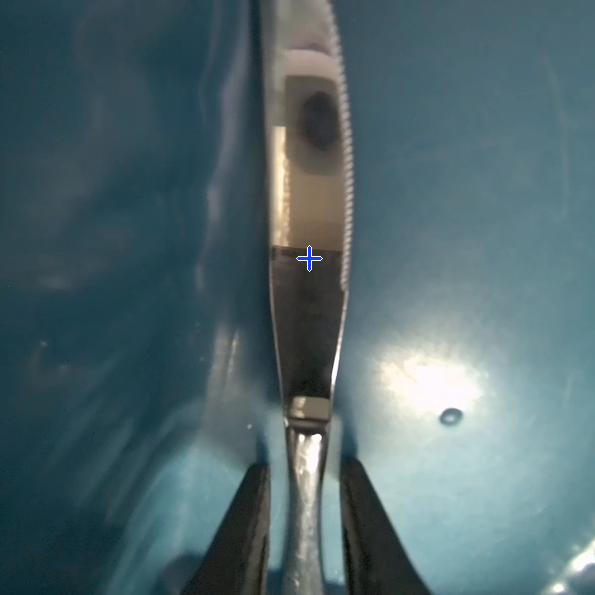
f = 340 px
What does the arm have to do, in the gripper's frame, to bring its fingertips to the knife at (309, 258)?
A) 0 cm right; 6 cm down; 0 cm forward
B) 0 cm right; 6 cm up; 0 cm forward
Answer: B
